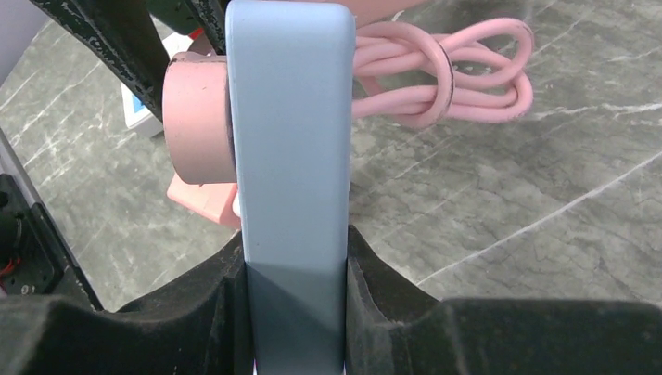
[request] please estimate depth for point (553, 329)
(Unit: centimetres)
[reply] 3.3 cm
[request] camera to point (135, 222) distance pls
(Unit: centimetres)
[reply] 39.8 cm
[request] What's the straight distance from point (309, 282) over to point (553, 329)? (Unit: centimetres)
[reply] 8.0 cm
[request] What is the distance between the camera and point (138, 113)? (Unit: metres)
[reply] 0.390 m
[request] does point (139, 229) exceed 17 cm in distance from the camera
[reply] yes
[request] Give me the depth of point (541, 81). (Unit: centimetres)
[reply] 27.4 cm
